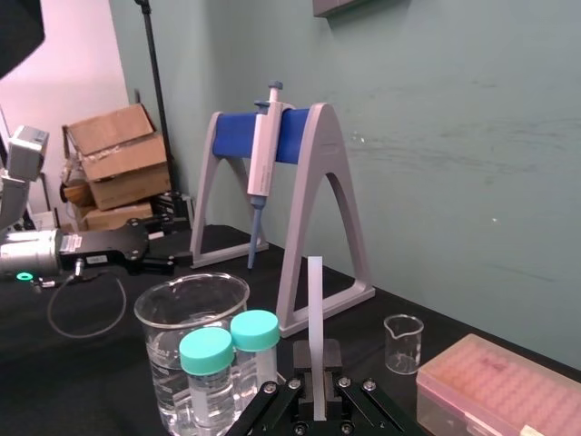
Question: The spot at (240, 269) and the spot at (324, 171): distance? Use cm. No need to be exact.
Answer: 29

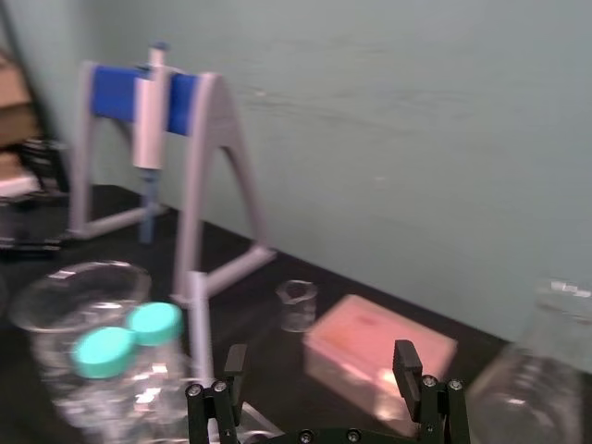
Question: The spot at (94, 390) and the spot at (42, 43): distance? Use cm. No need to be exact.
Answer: 165

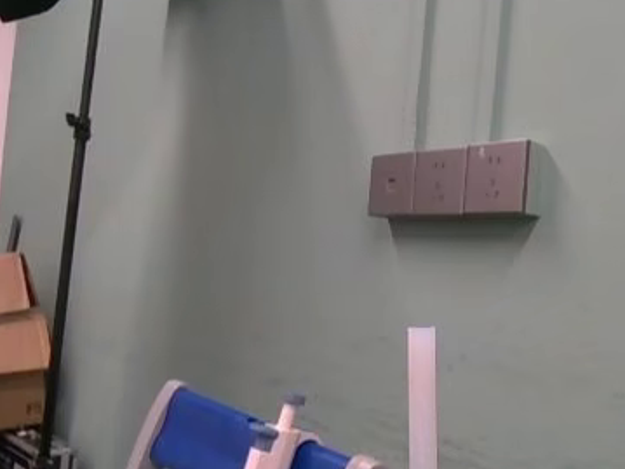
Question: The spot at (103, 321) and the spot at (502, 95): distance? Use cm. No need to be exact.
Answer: 120

